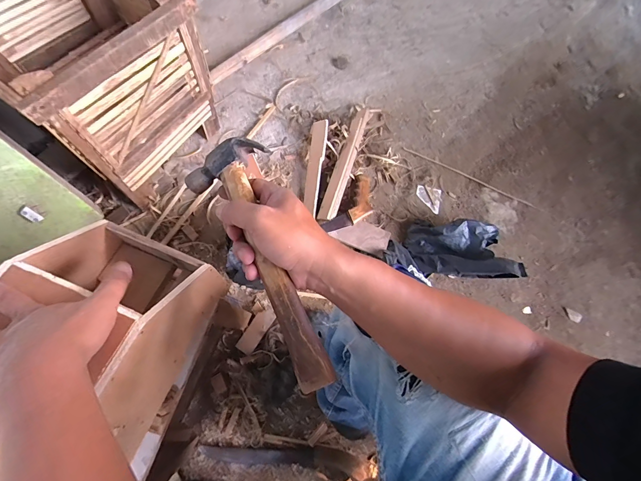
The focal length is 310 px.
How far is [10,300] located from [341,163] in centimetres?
72.0

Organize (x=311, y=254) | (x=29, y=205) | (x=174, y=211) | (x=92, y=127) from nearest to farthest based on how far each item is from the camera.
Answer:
(x=311, y=254), (x=92, y=127), (x=29, y=205), (x=174, y=211)

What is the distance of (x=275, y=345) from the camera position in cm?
73.9

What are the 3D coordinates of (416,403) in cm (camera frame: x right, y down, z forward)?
(10.3, 17.4, 33.1)

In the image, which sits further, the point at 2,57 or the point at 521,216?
the point at 521,216

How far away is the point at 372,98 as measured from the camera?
971 millimetres

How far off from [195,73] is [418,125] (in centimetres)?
63.4

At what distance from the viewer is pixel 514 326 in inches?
11.24

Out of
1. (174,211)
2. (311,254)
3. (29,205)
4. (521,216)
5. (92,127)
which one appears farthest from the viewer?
(521,216)

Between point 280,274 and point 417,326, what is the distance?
129 millimetres

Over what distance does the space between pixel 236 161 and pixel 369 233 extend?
57.4 cm

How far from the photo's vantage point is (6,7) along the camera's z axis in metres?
0.643

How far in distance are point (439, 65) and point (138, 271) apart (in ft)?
3.346

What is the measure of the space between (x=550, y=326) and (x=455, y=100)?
2.372ft

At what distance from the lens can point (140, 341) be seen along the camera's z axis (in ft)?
1.006

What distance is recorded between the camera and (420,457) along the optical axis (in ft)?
1.091

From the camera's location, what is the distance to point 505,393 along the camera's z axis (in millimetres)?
276

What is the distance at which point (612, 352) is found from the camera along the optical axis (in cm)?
86.6

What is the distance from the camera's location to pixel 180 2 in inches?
21.71

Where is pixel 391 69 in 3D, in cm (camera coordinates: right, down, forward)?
(22.7, -55.0, 99.5)

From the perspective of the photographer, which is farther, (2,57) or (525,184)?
(525,184)

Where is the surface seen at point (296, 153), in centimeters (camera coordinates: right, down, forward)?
(-6.9, -25.3, 90.3)

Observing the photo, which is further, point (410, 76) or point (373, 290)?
point (410, 76)
